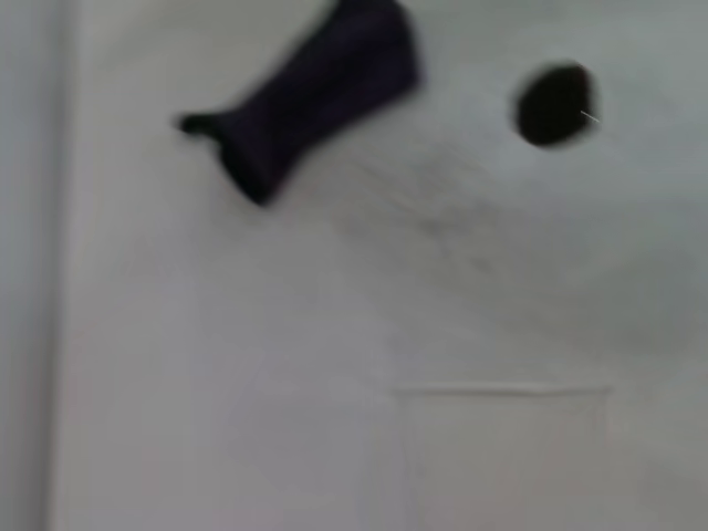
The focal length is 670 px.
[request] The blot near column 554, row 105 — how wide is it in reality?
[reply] About 1.3 inches
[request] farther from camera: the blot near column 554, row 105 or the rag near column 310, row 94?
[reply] The rag
